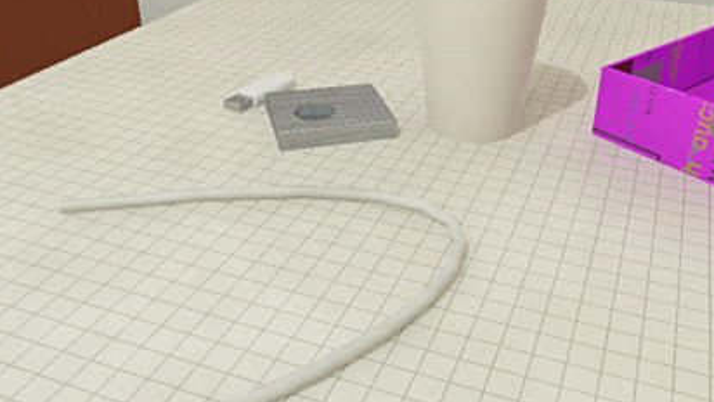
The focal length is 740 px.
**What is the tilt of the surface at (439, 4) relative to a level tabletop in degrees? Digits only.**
83

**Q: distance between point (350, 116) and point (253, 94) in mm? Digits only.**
68

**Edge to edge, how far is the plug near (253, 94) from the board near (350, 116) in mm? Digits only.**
5

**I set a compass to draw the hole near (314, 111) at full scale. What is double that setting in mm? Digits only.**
22

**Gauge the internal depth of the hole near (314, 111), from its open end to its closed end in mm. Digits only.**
6

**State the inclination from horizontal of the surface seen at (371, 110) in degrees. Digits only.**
0

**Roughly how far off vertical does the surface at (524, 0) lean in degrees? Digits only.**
7

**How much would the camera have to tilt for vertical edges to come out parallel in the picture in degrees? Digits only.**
31

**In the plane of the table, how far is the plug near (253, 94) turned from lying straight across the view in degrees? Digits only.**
57

